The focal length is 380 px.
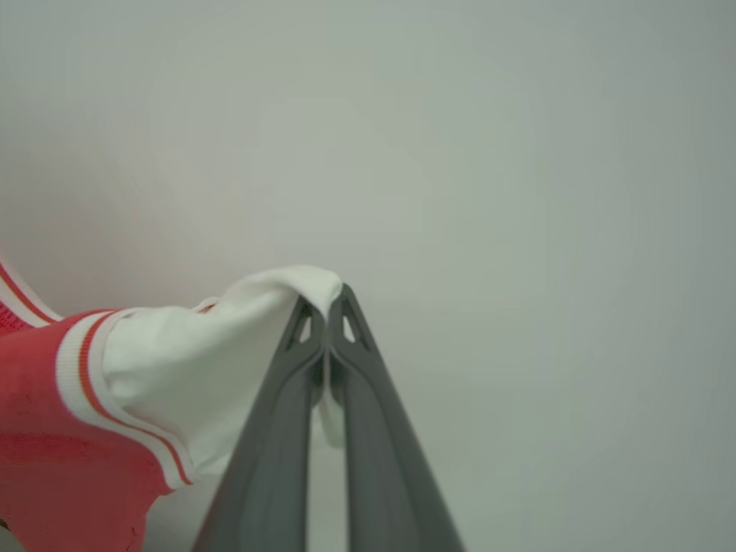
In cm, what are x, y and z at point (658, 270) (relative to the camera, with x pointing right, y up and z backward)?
(22.4, 0.5, -30.9)

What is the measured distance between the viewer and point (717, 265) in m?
0.302

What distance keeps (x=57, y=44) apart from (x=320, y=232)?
0.862ft

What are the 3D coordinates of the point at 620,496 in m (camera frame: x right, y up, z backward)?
(0.253, -0.221, -0.392)

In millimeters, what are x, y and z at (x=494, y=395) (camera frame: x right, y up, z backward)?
(115, -110, -355)

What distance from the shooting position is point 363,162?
287 mm

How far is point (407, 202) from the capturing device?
0.972 ft

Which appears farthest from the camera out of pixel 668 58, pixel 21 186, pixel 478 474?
pixel 478 474

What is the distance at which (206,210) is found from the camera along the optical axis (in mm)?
304

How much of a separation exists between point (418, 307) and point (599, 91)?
201 mm

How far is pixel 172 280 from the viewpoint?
328 millimetres

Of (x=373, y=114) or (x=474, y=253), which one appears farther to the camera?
(x=474, y=253)

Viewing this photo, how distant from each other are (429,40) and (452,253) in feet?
0.507

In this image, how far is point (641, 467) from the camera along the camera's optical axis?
0.377 m

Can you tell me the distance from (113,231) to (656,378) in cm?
49.8

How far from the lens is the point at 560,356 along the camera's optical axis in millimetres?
338

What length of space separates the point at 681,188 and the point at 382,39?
0.771 feet

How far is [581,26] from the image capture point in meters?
0.252

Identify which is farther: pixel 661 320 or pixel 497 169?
pixel 661 320

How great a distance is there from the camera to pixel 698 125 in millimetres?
264

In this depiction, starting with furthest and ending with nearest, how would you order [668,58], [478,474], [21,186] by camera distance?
[478,474] > [21,186] > [668,58]

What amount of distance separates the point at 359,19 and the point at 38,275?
381 mm
